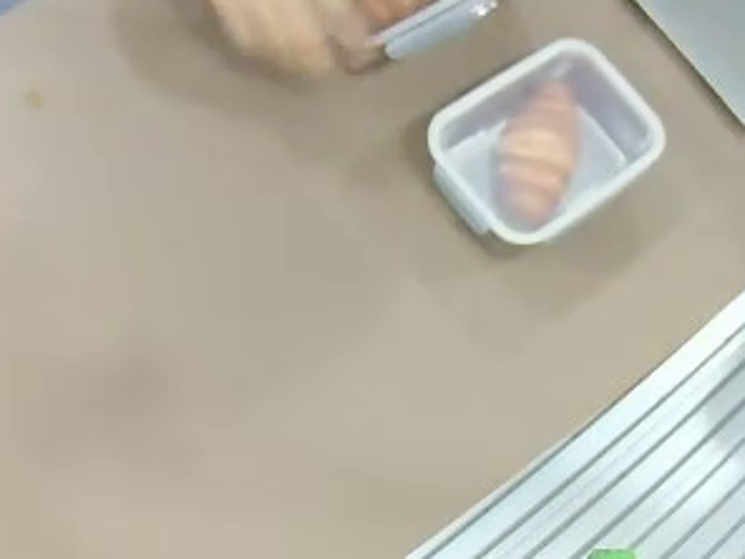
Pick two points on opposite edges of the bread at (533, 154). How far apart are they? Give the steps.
Real size ≈ 6.9 cm
Endpoints: (497, 154), (577, 154)
Size in pixels = 577 - 497 = 80 px
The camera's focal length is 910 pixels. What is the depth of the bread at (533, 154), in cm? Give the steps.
Distance = focal length * real size / size in pixels = 910 * 6.9 / 80 = 78.5 cm
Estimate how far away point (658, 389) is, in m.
0.872
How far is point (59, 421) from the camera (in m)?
0.684
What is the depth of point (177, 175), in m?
0.747
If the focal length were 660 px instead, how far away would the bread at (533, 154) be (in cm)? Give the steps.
Distance = focal length * real size / size in pixels = 660 * 6.9 / 80 = 56.9 cm
